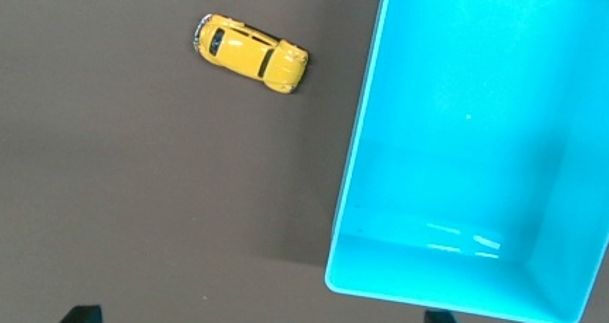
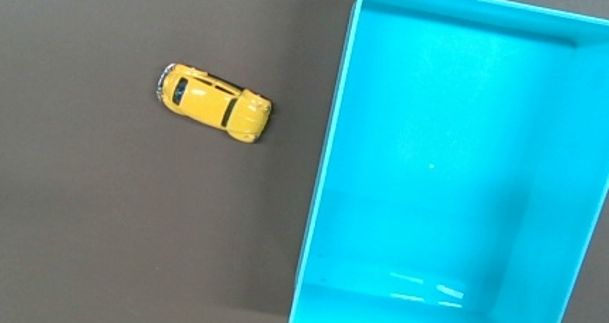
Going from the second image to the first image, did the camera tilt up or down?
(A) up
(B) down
B
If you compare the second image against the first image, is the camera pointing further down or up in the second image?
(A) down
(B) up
B
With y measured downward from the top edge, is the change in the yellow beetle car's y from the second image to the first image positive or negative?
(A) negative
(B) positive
A
